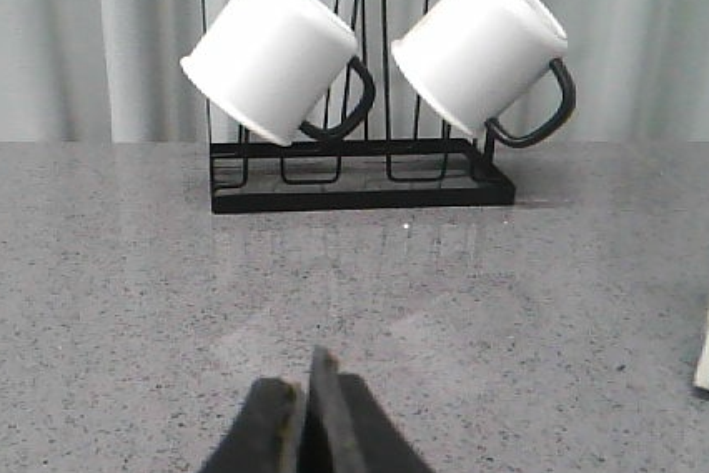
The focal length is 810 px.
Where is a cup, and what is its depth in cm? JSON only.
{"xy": [273, 49], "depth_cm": 51.5}
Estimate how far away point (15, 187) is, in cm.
63.8
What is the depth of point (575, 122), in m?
0.791
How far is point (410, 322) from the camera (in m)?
0.445
